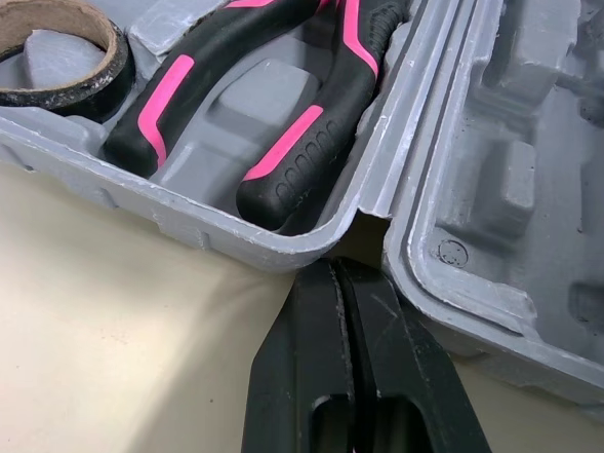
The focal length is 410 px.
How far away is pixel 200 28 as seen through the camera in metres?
0.103

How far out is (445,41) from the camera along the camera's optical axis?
111 millimetres

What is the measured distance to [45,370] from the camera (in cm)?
9.2

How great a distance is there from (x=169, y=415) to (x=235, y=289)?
0.107 feet

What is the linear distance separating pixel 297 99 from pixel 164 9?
42 millimetres

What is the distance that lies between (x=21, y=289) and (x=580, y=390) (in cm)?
12.5

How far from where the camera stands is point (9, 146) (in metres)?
0.082

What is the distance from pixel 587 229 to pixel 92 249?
0.135 meters

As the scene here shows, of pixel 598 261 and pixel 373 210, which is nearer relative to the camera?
pixel 373 210

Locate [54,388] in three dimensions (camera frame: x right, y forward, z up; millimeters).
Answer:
(-57, 91, -37)

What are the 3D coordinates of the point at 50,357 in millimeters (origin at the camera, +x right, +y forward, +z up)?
(-59, 93, -31)

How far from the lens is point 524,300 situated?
8.0cm

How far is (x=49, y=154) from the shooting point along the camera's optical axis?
3.01 inches

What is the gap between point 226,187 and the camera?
101mm

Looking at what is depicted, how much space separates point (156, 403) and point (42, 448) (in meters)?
0.024

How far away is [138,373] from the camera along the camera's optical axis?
0.308ft

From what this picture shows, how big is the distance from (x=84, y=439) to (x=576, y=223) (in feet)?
0.448

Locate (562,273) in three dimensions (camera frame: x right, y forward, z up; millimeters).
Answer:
(67, 104, -12)

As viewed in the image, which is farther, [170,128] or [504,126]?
[504,126]

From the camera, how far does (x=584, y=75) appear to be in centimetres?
13.9
